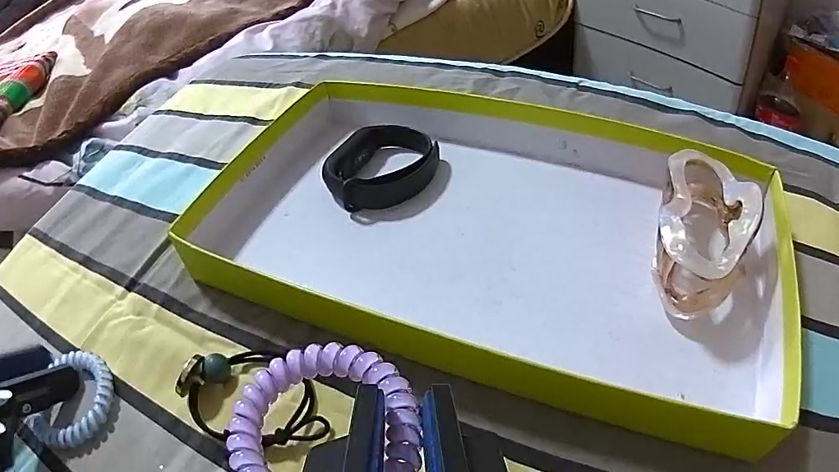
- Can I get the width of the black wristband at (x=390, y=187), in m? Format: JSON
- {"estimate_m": 0.062}
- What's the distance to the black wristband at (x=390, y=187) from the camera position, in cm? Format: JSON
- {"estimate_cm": 25.1}
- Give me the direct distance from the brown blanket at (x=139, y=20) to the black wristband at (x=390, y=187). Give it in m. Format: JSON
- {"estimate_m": 0.743}
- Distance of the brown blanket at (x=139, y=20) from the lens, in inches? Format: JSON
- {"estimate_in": 27.7}
